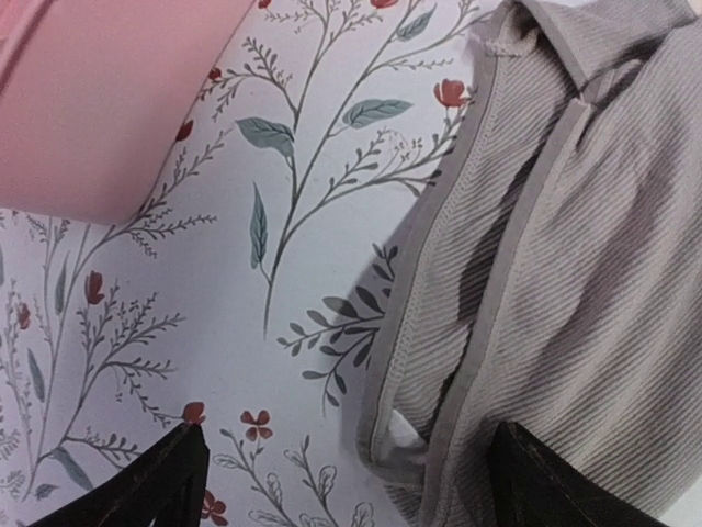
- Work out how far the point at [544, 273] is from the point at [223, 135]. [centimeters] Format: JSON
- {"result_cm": 12.1}
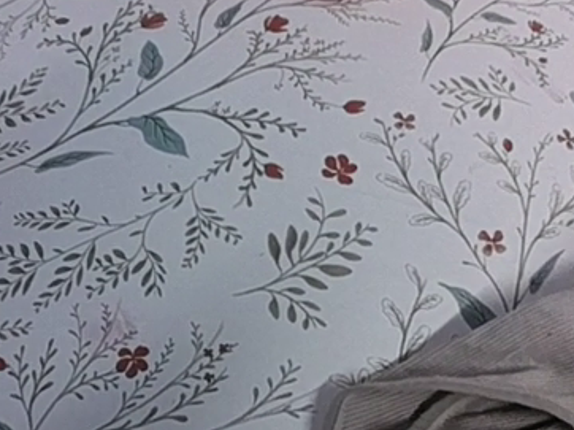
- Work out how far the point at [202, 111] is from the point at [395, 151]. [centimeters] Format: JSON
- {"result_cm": 9.9}
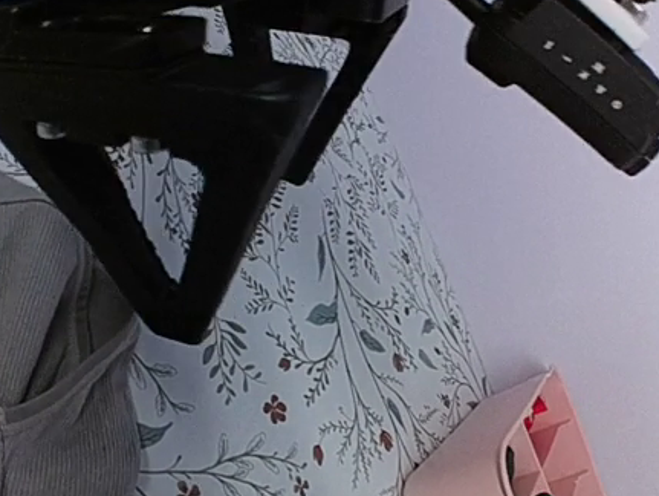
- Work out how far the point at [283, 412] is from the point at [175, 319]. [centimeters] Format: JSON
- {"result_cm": 17.9}
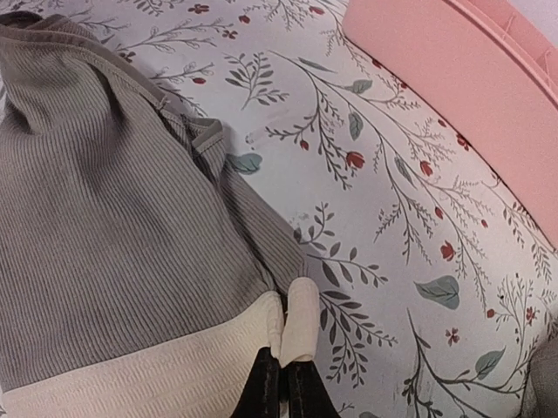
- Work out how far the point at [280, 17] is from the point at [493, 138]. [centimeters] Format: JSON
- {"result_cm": 19.2}
